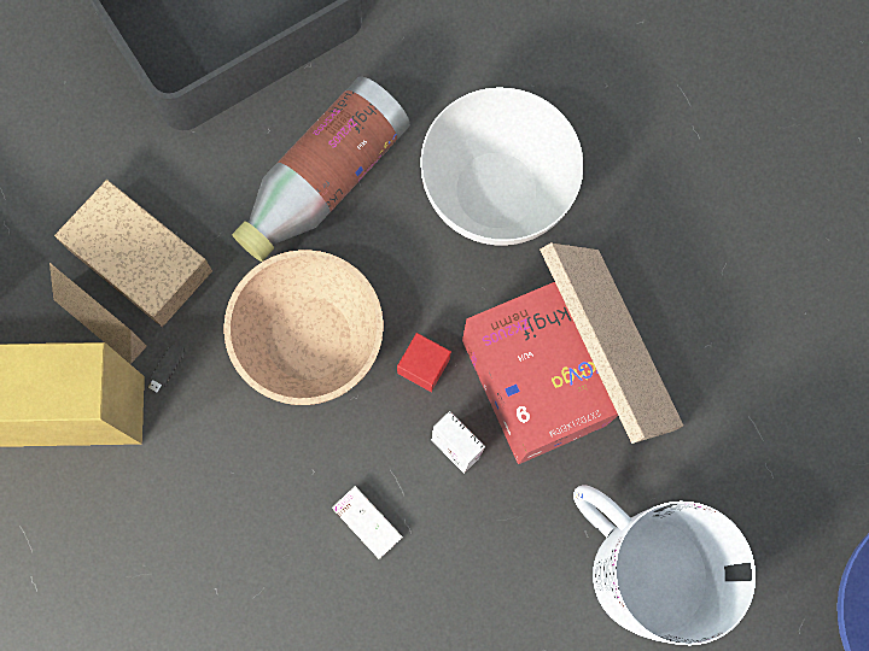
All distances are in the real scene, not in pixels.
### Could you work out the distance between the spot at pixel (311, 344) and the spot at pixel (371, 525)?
14.3 cm.

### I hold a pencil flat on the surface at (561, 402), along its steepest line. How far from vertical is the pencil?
90°.

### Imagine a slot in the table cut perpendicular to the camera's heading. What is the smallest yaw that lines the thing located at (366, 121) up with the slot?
50°.

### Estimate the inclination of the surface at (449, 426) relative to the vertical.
90°.

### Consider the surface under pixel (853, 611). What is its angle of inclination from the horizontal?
38°.

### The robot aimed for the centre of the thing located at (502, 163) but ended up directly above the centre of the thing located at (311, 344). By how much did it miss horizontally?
18.6 cm.

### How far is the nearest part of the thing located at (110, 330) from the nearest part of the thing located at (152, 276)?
1.8 cm.

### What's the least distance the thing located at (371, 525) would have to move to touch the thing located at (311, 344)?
6.5 cm.

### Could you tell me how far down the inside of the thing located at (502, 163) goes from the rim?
5.8 cm.

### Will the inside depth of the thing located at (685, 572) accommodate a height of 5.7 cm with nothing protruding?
Yes.

